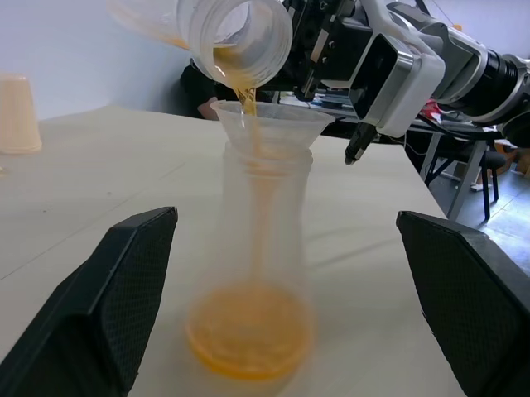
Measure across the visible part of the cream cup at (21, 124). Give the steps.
Actual size ~ 11.7 cm
Edge pixels: (21, 75), (21, 154)
Size in the image = 154 - 75 = 79 px
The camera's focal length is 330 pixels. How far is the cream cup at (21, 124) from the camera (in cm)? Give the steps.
Distance from the camera = focal length * actual size / size in the image = 330 * 11.7 / 79 = 48.9 cm
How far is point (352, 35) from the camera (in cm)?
18.8
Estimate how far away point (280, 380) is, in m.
0.19
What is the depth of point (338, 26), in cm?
18.5
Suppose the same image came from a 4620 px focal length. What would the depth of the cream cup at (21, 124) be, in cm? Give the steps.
Distance from the camera = focal length * actual size / size in the image = 4620 * 11.7 / 79 = 684.2 cm
